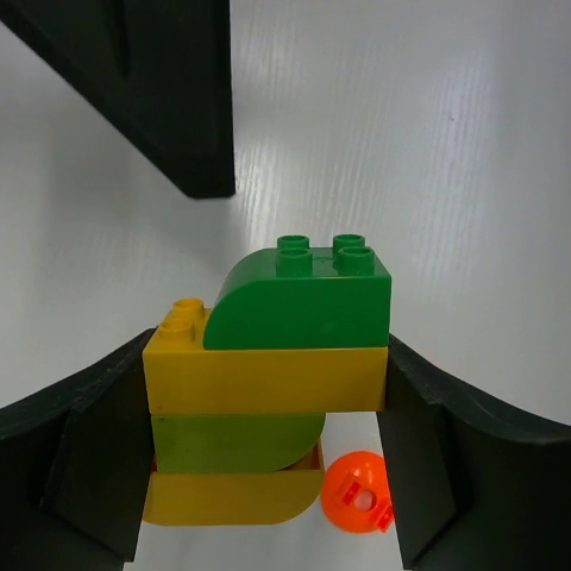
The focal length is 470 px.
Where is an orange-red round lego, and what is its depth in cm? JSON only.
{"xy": [355, 496], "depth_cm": 26.1}
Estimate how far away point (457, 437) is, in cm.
7.4
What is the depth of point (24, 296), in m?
0.26
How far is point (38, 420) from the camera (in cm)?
7.8
